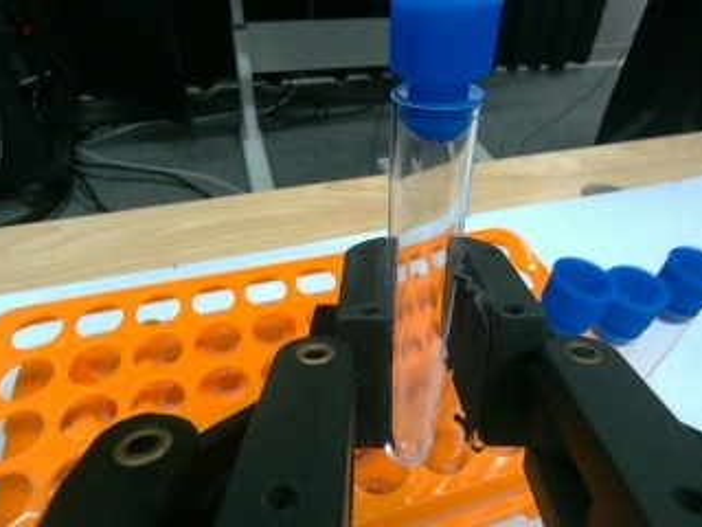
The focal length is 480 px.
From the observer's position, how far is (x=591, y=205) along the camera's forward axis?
1.169 ft

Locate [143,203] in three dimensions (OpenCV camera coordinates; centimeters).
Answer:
(-60.7, -17.7, 143.0)

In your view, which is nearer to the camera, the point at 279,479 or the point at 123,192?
the point at 279,479

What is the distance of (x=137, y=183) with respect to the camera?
1502 millimetres

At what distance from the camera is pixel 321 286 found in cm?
22.0

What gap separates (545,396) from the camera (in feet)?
0.227

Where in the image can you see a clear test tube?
[426,220]

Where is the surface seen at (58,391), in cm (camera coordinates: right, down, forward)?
(-10.5, 4.6, 17.5)

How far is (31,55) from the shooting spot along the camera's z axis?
151.6 cm

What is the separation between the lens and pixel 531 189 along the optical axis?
0.407 meters

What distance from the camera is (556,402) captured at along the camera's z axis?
65mm

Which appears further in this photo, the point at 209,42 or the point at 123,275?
the point at 209,42

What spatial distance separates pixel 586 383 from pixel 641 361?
112 millimetres

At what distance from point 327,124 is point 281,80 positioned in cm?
37.5

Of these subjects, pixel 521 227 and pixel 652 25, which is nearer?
pixel 521 227

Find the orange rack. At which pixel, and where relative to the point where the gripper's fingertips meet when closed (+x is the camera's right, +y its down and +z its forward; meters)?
[130,372], offset (-0.098, 0.033, 0.069)

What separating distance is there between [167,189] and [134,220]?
1.206m

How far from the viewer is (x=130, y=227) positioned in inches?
13.92

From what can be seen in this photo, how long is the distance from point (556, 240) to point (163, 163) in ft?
4.945
